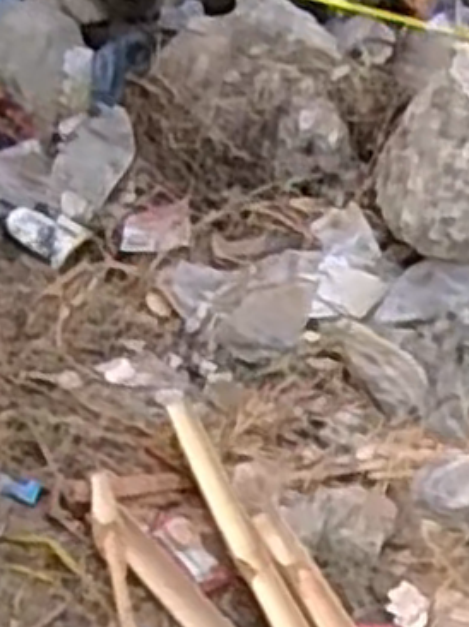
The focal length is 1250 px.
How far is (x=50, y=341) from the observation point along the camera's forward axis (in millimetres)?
1237

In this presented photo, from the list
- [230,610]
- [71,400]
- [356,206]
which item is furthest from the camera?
[356,206]

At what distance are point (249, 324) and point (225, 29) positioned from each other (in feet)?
1.144

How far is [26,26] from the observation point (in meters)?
1.500

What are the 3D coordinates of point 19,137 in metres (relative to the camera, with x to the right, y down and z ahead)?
(-0.248, -0.200, 1.468)

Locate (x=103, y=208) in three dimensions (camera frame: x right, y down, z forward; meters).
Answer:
(-0.143, -0.113, 1.380)

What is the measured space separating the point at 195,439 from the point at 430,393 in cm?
22.6

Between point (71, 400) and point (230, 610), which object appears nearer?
point (230, 610)

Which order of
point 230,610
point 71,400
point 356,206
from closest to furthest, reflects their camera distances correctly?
point 230,610, point 71,400, point 356,206

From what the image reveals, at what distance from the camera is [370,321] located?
47.55 inches

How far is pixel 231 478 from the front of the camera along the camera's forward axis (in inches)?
41.84

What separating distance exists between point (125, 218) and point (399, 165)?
301 millimetres

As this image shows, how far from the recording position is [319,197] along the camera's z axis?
4.336 ft

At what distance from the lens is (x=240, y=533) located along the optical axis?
101.2 centimetres

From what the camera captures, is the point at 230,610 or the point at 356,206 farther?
the point at 356,206

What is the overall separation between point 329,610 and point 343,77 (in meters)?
0.632

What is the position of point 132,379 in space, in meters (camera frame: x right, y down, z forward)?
(-0.098, 0.064, 1.197)

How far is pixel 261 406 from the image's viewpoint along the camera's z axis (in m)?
1.163

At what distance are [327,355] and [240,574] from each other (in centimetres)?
27.5

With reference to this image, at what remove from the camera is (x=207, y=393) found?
117.9 centimetres

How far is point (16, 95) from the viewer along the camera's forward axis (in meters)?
1.444
